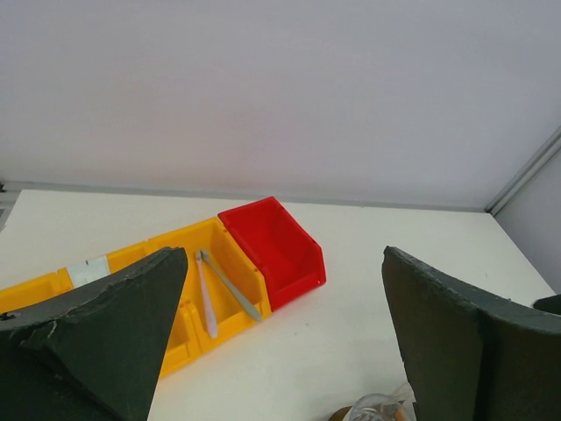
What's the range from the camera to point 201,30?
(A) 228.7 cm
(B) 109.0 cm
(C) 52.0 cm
(C)
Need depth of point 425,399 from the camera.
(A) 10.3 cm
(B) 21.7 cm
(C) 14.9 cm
(A)
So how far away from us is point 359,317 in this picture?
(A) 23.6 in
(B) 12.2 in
(A)
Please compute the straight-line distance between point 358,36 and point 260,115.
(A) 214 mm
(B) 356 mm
(A)
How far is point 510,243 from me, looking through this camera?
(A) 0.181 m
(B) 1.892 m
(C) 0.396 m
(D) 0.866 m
(D)
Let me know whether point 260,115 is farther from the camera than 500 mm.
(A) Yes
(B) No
(A)
